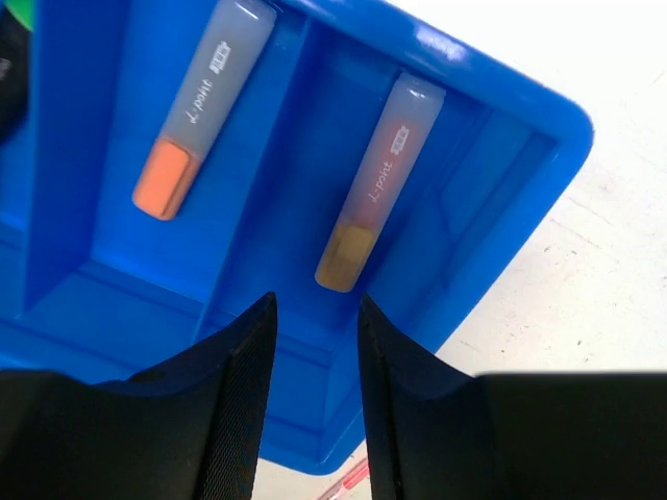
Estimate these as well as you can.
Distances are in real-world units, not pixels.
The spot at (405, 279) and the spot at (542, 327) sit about 119 millimetres from each other.
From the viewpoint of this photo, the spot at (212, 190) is 218 millimetres away.
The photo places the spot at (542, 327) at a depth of 254 millimetres.
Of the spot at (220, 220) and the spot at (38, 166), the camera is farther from the spot at (220, 220).
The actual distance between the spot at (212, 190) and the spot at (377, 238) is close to 92 millimetres.
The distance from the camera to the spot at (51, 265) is 207 millimetres.
